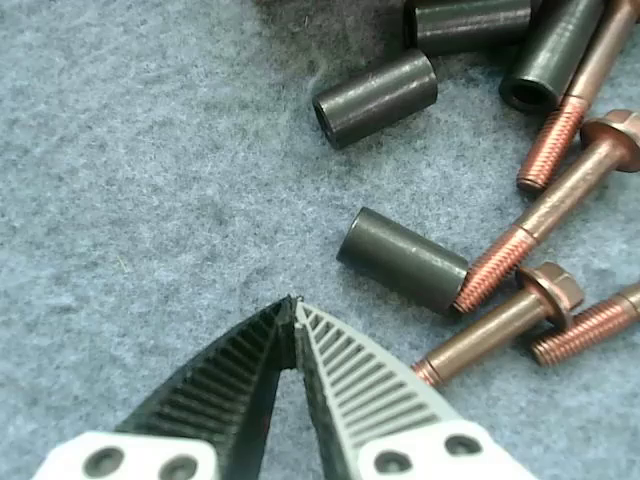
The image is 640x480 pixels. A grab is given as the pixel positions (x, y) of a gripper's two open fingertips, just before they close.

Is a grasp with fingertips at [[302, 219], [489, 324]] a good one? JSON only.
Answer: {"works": true}

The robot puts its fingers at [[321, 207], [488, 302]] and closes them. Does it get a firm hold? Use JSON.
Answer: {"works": true}

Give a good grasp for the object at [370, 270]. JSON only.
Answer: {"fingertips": [[367, 322], [428, 201]]}

